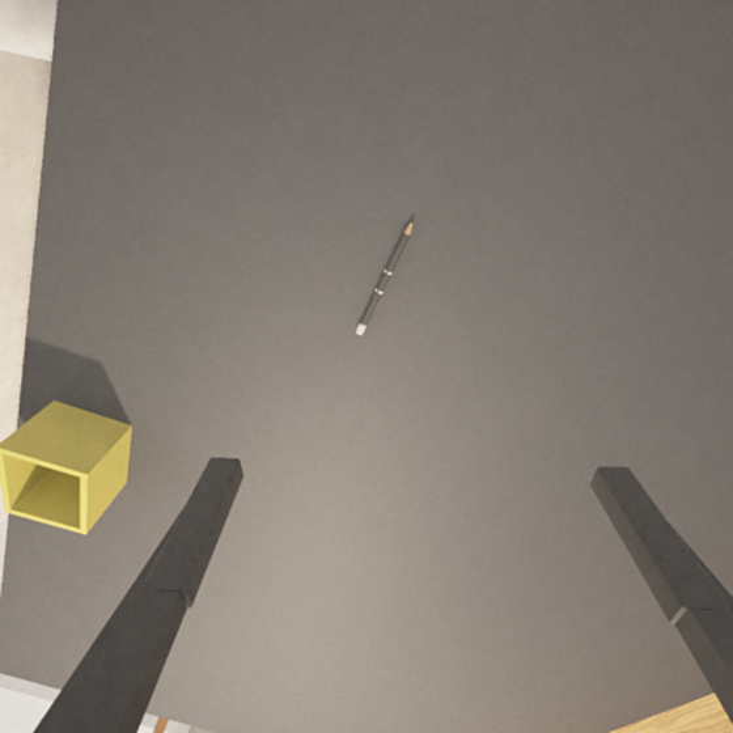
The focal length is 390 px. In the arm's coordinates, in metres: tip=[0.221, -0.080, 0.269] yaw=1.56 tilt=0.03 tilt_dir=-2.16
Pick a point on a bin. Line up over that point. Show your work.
Bin: at (66, 450)
Going straight down, the gripper lands at: (401, 246)
Gap right in the image ≈ -0.335 m
Gap up in the image ≈ -0.197 m
Image right, in the arm's axes = (cos(yaw), sin(yaw)) = (cos(1.56), sin(1.56)) = (0.011, 1.000)
Image up, in the arm's axes = (-sin(yaw), cos(yaw)) = (-1.000, 0.011)
Move = gap right × image right + gap up × image up = -0.335 × (0.011, 1.000) + (-0.197) × (-1.000, 0.011) = (0.193, -0.337) m
Goal = tip + move = (0.221, -0.080) + (0.193, -0.337) = (0.414, -0.417) m
Distance to move = √(0.193² + (-0.337)²) = 0.388 m
Lined up before the move (within 0.02 m)? 0.388 ≥ 0.02, so no
